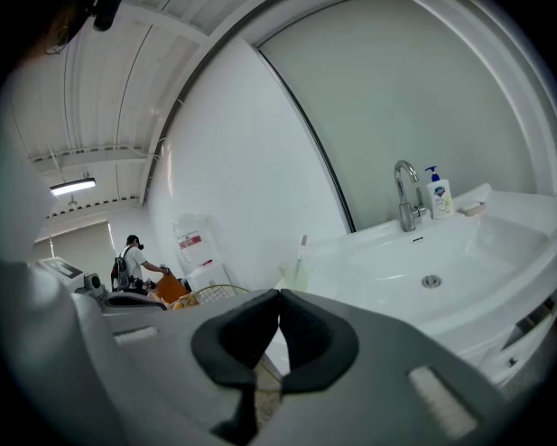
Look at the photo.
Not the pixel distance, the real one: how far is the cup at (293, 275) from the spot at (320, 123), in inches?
31.1 inches

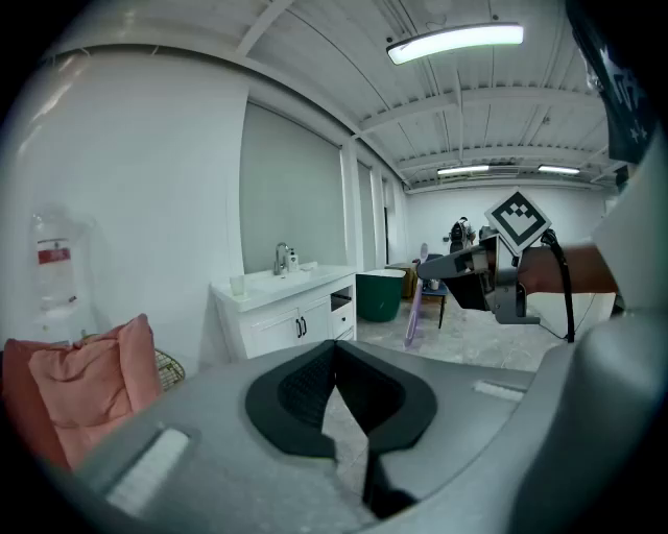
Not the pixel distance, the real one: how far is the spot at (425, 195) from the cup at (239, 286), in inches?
205.1 inches

